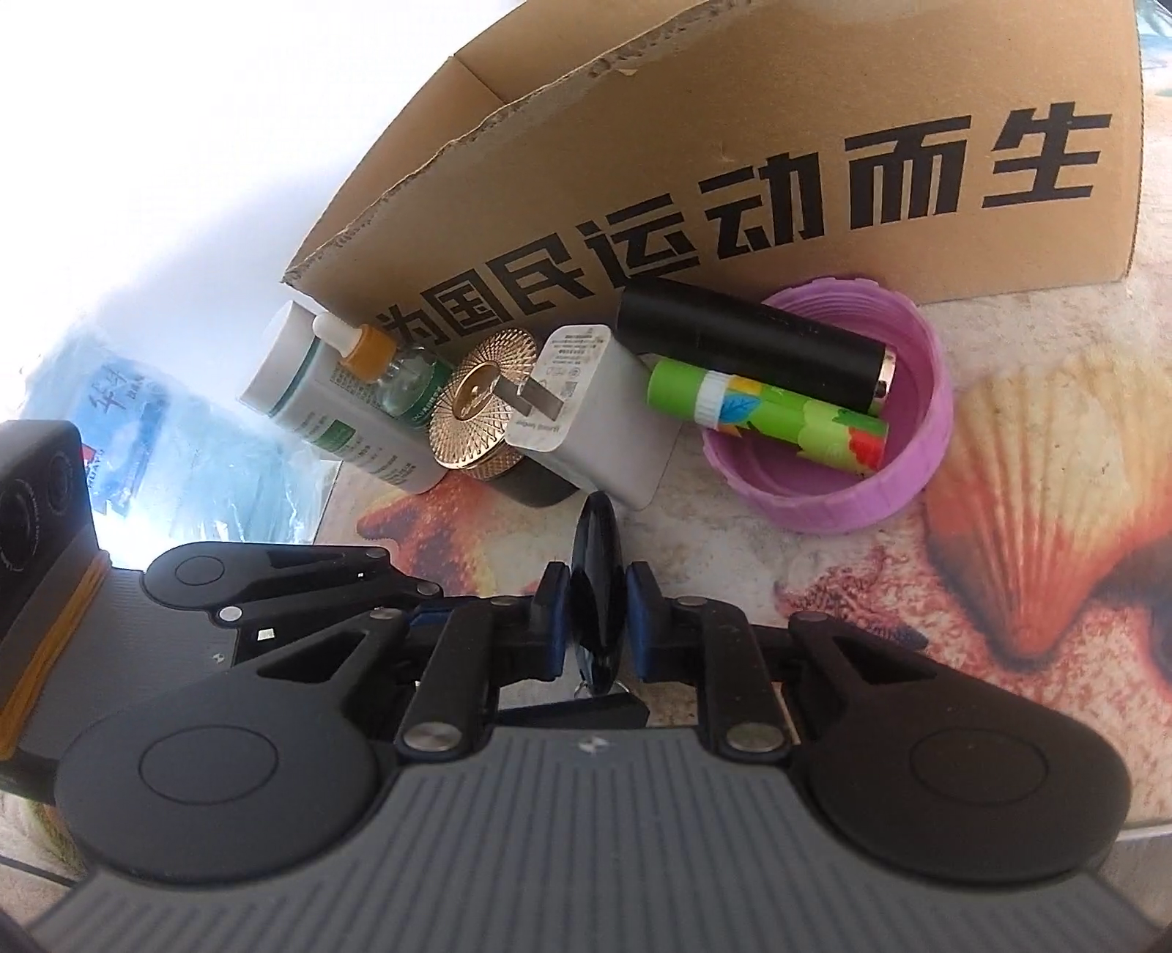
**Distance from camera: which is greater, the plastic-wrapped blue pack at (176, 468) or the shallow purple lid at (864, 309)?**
The plastic-wrapped blue pack

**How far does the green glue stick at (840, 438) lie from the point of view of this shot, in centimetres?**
12.8 centimetres

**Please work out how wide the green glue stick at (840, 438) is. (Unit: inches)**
0.5 inches

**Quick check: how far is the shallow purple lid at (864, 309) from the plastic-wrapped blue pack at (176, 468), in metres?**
0.670 metres

